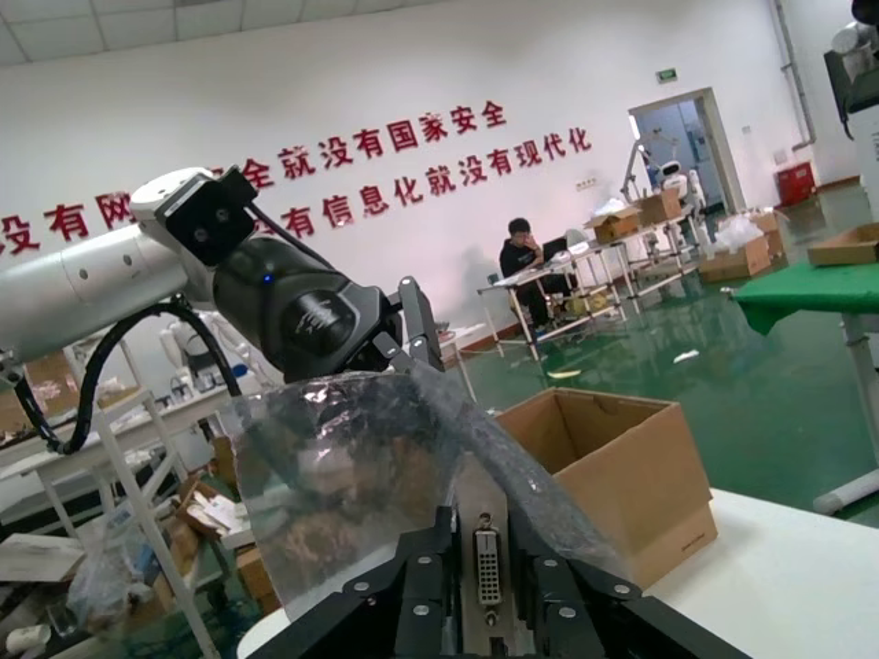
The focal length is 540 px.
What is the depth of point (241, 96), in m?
4.678
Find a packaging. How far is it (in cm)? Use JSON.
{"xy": [621, 453], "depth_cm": 55.1}
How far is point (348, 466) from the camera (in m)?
0.192
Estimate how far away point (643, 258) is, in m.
5.546
